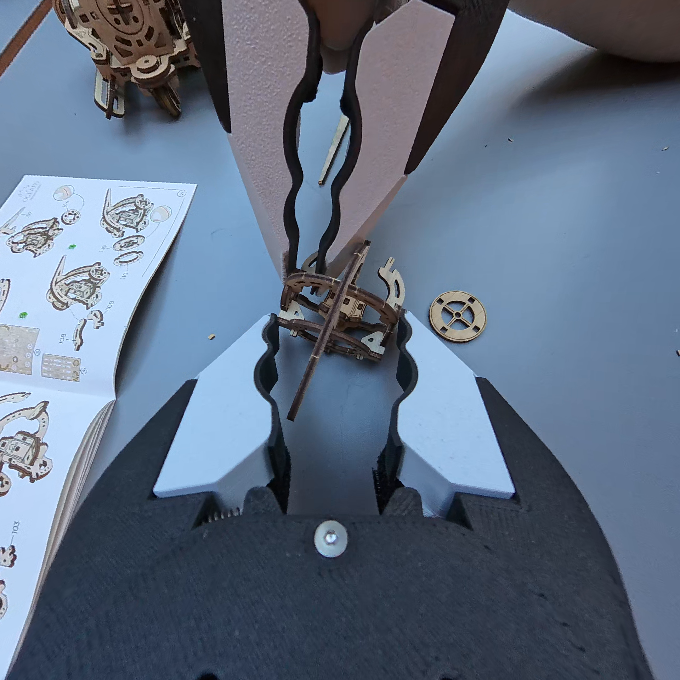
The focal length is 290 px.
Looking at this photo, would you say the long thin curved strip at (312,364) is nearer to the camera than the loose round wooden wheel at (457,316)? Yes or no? yes
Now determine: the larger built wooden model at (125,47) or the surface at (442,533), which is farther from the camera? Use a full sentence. Out of the larger built wooden model at (125,47) and the surface at (442,533), the one further from the camera is the larger built wooden model at (125,47).
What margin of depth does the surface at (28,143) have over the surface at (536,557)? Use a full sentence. With the surface at (536,557) set to zero depth, the surface at (28,143) sits at 17.7 cm.
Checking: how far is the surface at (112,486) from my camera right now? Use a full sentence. The distance between the camera and the surface at (112,486) comes out to 6.2 cm.
